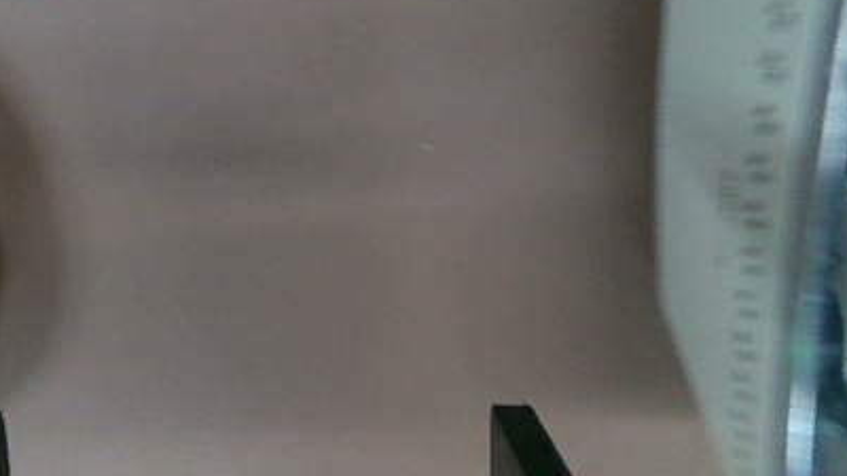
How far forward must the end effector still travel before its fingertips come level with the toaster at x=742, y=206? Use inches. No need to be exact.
Approximately 2 in.
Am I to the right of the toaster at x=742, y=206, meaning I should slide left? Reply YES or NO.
NO.
